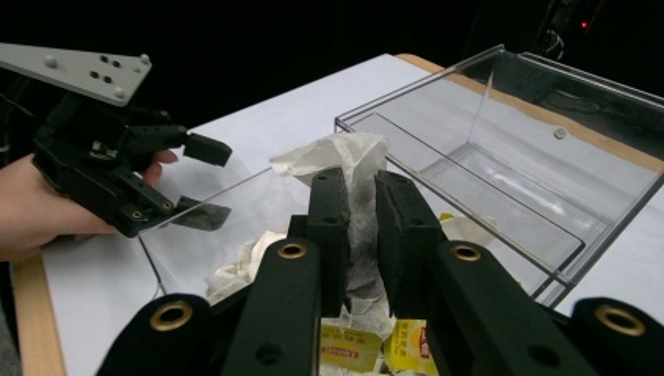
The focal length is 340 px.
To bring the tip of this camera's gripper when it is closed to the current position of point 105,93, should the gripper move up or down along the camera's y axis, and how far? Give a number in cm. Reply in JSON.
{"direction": "up", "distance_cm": 6.3}

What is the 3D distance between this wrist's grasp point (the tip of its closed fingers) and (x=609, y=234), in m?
0.13

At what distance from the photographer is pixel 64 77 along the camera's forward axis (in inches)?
7.67

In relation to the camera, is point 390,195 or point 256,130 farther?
point 256,130

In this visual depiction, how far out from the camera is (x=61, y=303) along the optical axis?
0.843 ft

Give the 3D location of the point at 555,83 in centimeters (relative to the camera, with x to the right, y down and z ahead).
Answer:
(18.2, -8.5, 27.5)

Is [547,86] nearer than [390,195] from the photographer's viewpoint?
No

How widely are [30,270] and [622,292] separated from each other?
466 millimetres

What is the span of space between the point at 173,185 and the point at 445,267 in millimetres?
331

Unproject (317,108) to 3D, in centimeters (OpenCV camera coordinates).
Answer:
(-1.8, -10.2, 43.9)

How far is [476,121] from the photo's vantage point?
0.35 m

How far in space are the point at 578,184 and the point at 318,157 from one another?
293mm

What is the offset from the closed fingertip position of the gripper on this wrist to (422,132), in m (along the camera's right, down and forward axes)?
(0.071, -0.055, 0.187)

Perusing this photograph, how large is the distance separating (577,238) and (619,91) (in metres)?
0.12

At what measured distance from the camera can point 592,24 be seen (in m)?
1.58

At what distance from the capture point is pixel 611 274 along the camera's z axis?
26.1cm

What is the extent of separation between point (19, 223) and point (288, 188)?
190 millimetres

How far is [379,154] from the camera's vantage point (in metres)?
0.11

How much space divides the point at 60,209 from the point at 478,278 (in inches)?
11.22

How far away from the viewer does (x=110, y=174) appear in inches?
9.44

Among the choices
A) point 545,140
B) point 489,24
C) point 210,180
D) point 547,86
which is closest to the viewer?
point 547,86

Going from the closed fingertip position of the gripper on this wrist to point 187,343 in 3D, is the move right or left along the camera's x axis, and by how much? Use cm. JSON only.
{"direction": "left", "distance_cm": 3.1}

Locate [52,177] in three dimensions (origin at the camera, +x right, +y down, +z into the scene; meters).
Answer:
(-0.187, -0.007, 0.226)

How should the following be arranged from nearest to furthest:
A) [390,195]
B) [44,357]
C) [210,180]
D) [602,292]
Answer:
1. [390,195]
2. [44,357]
3. [602,292]
4. [210,180]

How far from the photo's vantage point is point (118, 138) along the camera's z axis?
9.63 inches

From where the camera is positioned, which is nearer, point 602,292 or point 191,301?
point 191,301

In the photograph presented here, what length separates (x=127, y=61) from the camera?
23.1 centimetres
